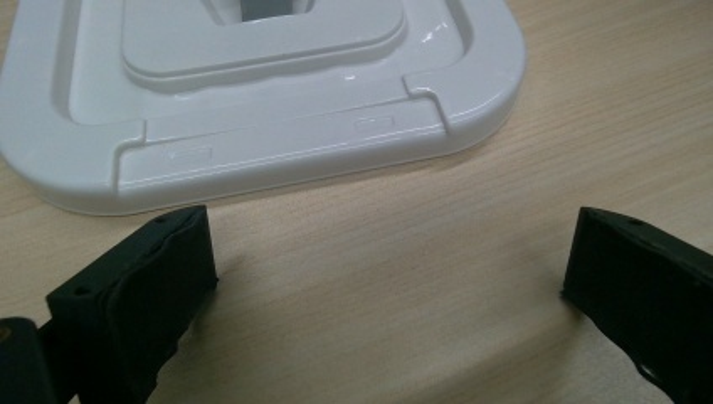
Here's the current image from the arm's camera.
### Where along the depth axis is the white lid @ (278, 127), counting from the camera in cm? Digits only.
10.7

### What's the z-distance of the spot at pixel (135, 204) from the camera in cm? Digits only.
10.2

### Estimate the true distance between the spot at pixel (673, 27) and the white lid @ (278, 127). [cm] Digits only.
15.7

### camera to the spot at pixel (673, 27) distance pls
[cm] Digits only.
14.1

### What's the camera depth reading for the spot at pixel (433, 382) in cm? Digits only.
8.7

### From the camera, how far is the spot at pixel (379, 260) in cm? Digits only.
10.0

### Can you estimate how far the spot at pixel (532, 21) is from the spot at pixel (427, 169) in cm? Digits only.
8.2

